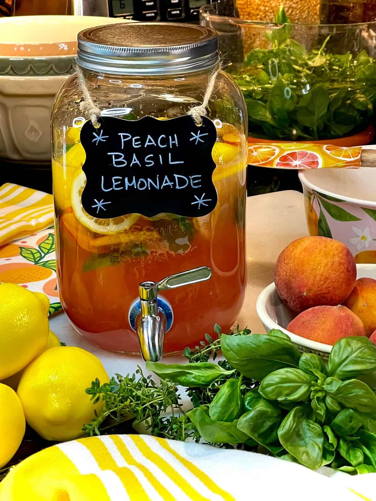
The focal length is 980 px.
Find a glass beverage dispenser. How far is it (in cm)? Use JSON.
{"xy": [149, 188], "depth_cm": 75.9}
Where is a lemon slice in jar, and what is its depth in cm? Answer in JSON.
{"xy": [96, 221], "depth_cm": 76.9}
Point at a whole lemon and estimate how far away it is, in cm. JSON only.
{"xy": [60, 392], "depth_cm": 70.0}
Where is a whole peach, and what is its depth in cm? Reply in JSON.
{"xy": [314, 273], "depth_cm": 77.7}
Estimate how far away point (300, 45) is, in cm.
114.7
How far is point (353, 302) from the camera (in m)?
0.79
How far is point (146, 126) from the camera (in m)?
0.75
